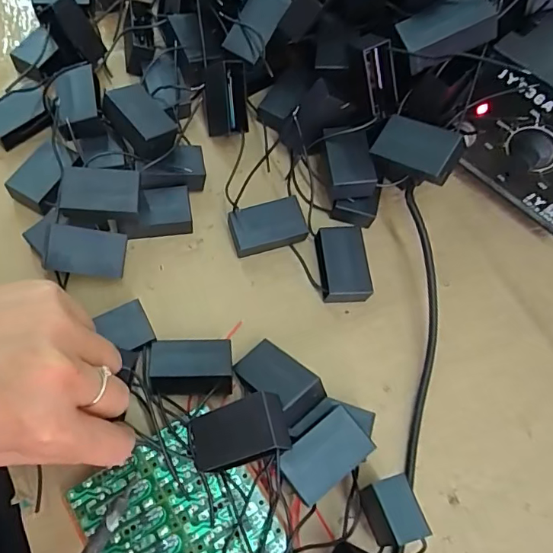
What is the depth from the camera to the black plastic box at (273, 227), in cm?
32.4
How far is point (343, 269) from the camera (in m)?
0.31
